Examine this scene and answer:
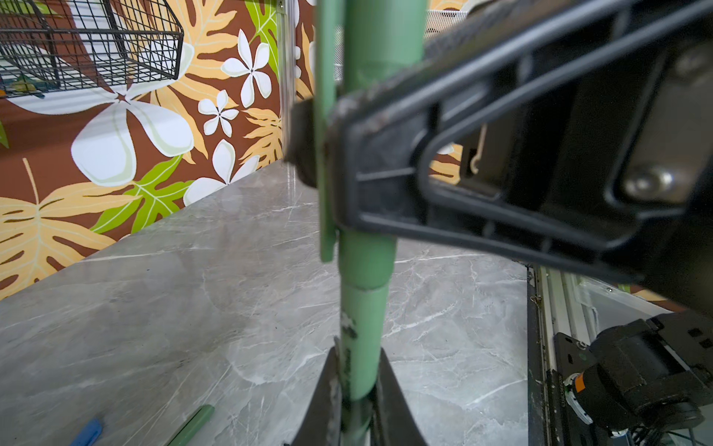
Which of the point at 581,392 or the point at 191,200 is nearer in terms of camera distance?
the point at 581,392

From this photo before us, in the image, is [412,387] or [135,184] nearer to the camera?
[412,387]

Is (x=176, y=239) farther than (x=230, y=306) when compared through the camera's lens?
Yes

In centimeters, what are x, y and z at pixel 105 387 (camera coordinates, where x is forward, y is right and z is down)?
(29.9, -29.9, 18.7)

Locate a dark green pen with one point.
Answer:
(363,328)

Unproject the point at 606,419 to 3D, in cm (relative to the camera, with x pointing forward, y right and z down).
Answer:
(30.1, 30.4, 22.5)

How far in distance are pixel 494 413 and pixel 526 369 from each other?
0.10 m

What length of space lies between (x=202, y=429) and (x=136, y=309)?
0.666 feet

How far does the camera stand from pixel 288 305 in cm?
41.1

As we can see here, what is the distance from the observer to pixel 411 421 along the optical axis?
6.3 cm

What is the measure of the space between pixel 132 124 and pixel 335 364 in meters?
0.54

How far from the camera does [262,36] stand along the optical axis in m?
0.58

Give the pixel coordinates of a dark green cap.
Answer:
(366, 262)

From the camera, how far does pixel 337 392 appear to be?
7.2 centimetres

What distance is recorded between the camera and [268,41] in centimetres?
59.6

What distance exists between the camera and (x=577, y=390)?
0.33 meters

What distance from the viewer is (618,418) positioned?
0.941 feet

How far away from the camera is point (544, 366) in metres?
0.39

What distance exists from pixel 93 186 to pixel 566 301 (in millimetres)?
875
